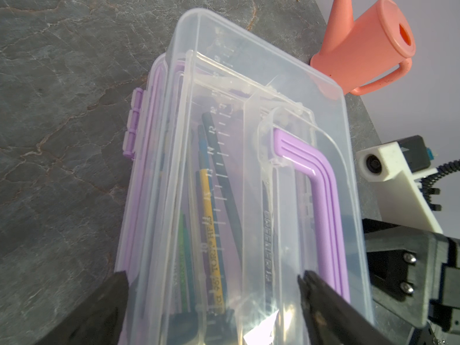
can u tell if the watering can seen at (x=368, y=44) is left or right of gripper right
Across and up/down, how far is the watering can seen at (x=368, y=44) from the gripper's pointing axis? 24.2 centimetres right / 11.6 centimetres up
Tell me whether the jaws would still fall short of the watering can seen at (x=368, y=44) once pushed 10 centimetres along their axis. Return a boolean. true
